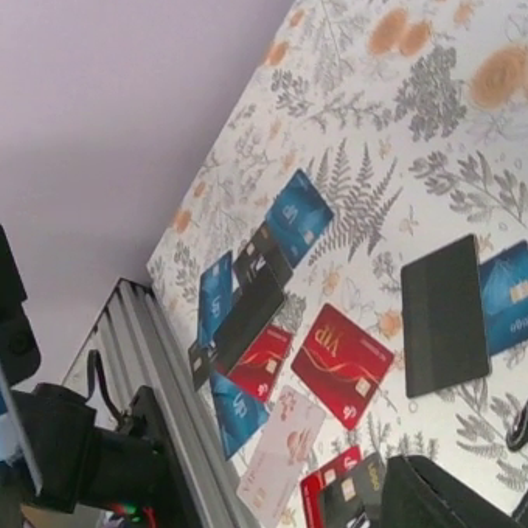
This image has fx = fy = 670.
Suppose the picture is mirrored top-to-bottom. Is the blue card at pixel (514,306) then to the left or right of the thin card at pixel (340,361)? right
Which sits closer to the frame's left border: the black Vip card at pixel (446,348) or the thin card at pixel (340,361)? the thin card
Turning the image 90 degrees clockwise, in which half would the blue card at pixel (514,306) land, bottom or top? bottom
